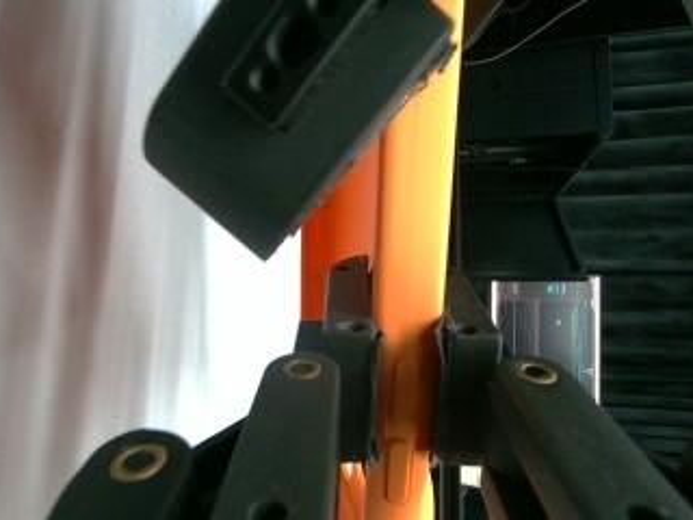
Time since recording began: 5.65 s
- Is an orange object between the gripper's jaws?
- Yes, an orange object is between the jaws.
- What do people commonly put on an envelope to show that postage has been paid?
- A postage stamp
- Estimate how far from the lens the spot at 546,326 is.
- ~126 centimetres
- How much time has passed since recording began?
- 5.65 seconds have passed since recording began.
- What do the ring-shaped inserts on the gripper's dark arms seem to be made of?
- They seem to be made of a brass-coloured metal.
- Which is closest to the camera between the spot at 416,217 and point 657,206?
- the spot at 416,217
- Of point 395,449 and point 681,139, which one is farther from the camera?
- point 681,139
- Distance of point 55,434 from camera < 5 centimetres?
- no
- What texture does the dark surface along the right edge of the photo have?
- Ridges or folds
